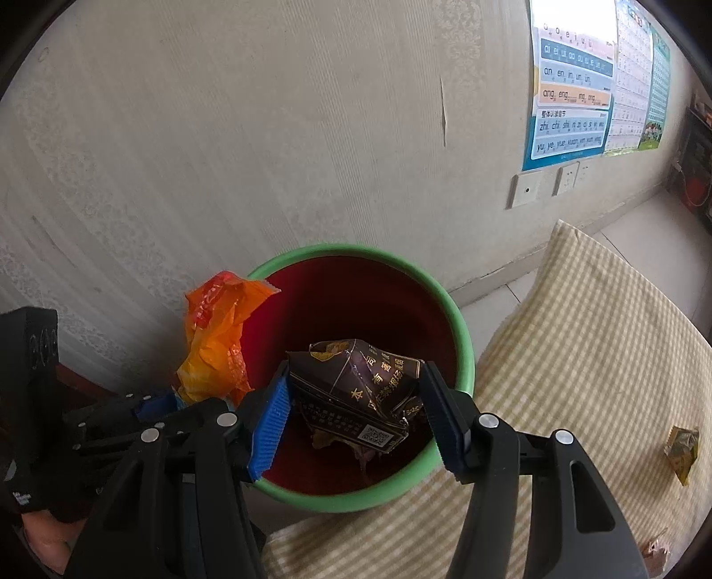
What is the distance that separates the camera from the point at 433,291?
0.226 m

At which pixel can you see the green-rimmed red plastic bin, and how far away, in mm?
(461, 339), 191 mm

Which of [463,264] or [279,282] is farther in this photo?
[463,264]

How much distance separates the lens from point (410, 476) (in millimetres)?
144

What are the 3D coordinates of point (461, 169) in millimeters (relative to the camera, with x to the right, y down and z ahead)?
(174, -215, 391)

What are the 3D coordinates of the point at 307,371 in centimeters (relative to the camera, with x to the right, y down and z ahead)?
(-1.9, 2.8, 10.2)

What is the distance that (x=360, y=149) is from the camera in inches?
12.54

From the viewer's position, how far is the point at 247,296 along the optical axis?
5.65 inches

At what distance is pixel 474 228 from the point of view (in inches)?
20.33

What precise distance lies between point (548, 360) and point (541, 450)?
0.575ft

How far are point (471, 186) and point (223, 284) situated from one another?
43.7 centimetres

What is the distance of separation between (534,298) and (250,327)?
0.995 feet

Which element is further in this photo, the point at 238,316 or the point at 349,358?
the point at 238,316

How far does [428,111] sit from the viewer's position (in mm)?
296

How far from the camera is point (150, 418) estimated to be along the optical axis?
139 mm

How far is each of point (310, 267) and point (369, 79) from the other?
23.7 centimetres

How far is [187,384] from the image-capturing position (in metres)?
0.134

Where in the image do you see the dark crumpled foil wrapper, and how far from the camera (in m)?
(356, 388), 0.099 m
